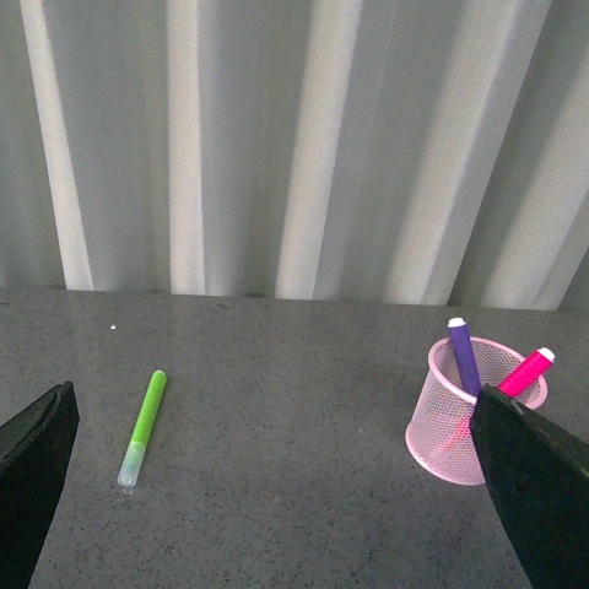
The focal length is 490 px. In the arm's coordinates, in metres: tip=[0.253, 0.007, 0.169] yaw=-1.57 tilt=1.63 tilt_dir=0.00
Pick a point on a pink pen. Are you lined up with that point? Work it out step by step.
Pink pen: at (538, 362)
Where the gripper would land if it went straight down: below the picture
Gap right in the picture: about 0.227 m
Gap up in the picture: about 0.218 m
Picture right, in the arm's axes = (cos(yaw), sin(yaw)) = (cos(-1.57), sin(-1.57)) = (0.001, -1.000)
Picture up, in the arm's axes = (-sin(yaw), cos(yaw)) = (1.000, 0.001)
Move = gap right * picture right + gap up * picture up = 0.227 * (0.001, -1.000) + 0.218 * (1.000, 0.001) = (0.218, -0.227) m
New position = tip + move = (0.253, 0.007) + (0.218, -0.227) = (0.471, -0.220) m
Distance to move = sqrt(0.218^2 + (-0.227)^2) = 0.315 m
Lined up (within 0.02 m)? 0.315 >= 0.02, so no
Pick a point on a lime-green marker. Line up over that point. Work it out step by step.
Lime-green marker: at (129, 473)
Where the gripper would land if it went straight down: below the picture
Gap right in the picture: about -0.081 m
Gap up in the picture: about 0.217 m
Picture right, in the arm's axes = (cos(yaw), sin(yaw)) = (cos(-1.57), sin(-1.57)) = (0.001, -1.000)
Picture up, in the arm's axes = (-sin(yaw), cos(yaw)) = (1.000, 0.001)
Move = gap right * picture right + gap up * picture up = -0.081 * (0.001, -1.000) + 0.217 * (1.000, 0.001) = (0.217, 0.081) m
New position = tip + move = (0.253, 0.007) + (0.217, 0.081) = (0.470, 0.088) m
Distance to move = sqrt(0.217^2 + 0.081^2) = 0.232 m
Already lined up (within 0.02 m)? 0.232 >= 0.02, so no
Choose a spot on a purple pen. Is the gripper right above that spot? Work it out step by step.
Purple pen: at (459, 330)
Where the gripper would land if it went straight down: below the picture
Gap right in the picture: about 0.173 m
Gap up in the picture: about 0.238 m
Picture right, in the arm's axes = (cos(yaw), sin(yaw)) = (cos(-1.57), sin(-1.57)) = (0.001, -1.000)
Picture up, in the arm's axes = (-sin(yaw), cos(yaw)) = (1.000, 0.001)
Move = gap right * picture right + gap up * picture up = 0.173 * (0.001, -1.000) + 0.238 * (1.000, 0.001) = (0.238, -0.173) m
New position = tip + move = (0.253, 0.007) + (0.238, -0.173) = (0.491, -0.166) m
Distance to move = sqrt(0.238^2 + (-0.173)^2) = 0.294 m
Lined up (within 0.02 m)? 0.294 >= 0.02, so no
